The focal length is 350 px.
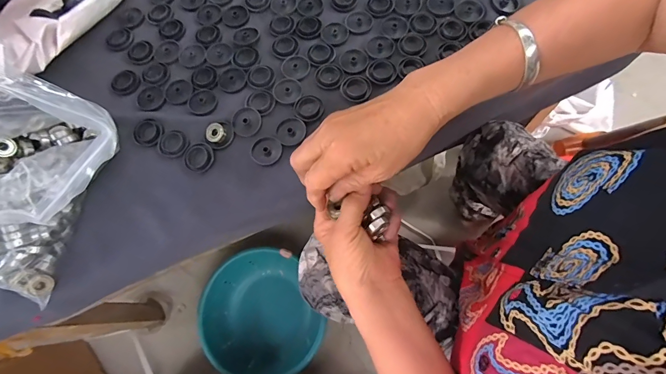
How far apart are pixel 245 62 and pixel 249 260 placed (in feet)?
1.622

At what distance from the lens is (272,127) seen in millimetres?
388

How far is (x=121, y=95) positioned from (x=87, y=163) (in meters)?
0.124

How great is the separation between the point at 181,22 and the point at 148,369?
725 millimetres

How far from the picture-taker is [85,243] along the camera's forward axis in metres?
0.361

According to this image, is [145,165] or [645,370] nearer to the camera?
[645,370]

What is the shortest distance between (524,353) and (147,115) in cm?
43.1

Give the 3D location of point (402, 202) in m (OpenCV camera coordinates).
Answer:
(0.171, 0.037, 0.857)

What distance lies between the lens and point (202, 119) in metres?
0.395

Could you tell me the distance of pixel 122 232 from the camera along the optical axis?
1.182 feet

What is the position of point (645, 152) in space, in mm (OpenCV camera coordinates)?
(209, -23, 234)

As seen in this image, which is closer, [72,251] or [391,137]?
[391,137]

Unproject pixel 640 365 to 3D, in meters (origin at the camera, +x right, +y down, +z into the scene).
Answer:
(0.148, 0.086, 0.167)

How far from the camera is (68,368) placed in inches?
27.74

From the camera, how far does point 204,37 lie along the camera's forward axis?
0.437 metres

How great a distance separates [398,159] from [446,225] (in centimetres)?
61.5

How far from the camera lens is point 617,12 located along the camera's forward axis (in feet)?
0.825

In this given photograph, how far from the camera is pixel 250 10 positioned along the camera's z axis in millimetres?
449

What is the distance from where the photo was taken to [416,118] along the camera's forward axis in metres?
0.262

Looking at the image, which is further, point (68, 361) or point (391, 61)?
point (68, 361)

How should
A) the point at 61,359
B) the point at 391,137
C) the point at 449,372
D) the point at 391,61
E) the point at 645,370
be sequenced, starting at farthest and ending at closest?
the point at 61,359 > the point at 391,61 > the point at 449,372 > the point at 391,137 > the point at 645,370

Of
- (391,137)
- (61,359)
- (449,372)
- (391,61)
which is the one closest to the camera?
(391,137)

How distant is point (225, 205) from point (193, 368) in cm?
59.1
